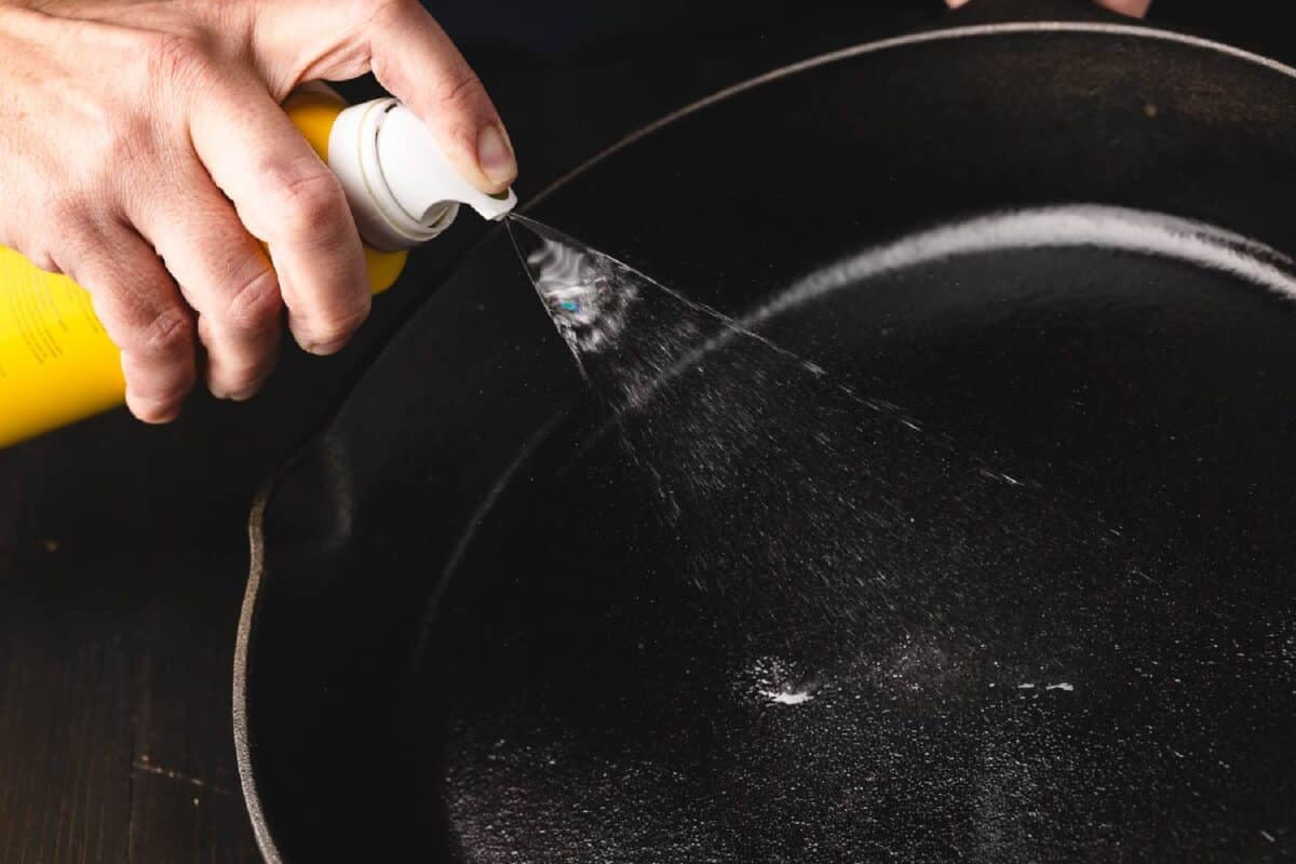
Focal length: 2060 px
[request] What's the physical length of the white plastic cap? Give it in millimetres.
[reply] I'd say 46 mm.
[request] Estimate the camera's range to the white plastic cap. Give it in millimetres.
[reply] I'd estimate 500 mm.
